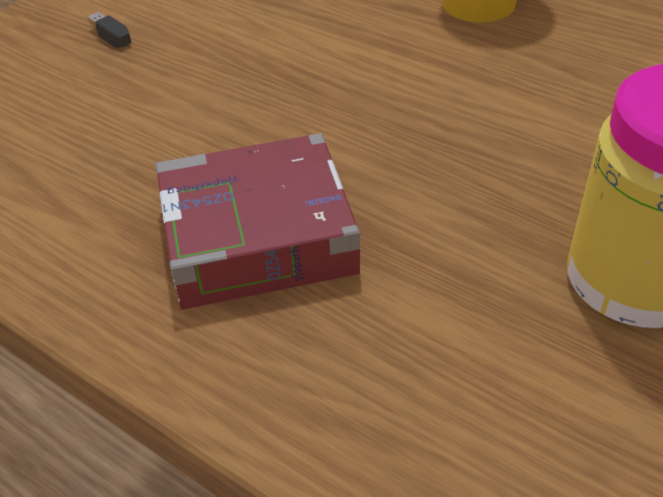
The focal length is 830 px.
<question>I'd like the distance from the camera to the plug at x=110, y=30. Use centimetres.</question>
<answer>51.0 centimetres.</answer>
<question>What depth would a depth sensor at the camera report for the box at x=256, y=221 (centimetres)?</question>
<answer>36.4 centimetres.</answer>
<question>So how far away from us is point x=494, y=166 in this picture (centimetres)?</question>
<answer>42.7 centimetres.</answer>
